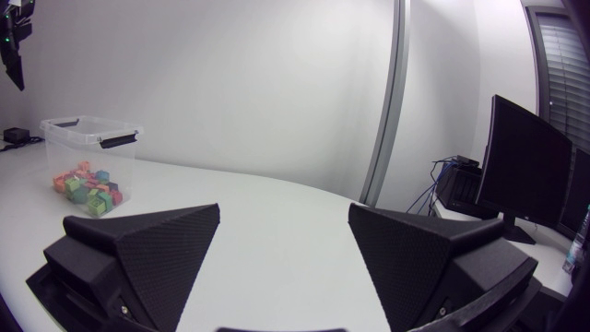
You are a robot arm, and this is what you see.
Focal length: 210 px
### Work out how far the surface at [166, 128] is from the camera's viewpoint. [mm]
I'd estimate 698 millimeters.

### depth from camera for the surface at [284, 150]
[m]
It's 0.840 meters away.

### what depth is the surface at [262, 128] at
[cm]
79.6 centimeters.

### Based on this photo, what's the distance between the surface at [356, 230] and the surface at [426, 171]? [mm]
My estimate is 1300 millimeters.

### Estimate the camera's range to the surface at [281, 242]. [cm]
Approximately 40.6 centimeters.

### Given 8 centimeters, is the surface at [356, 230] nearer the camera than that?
no

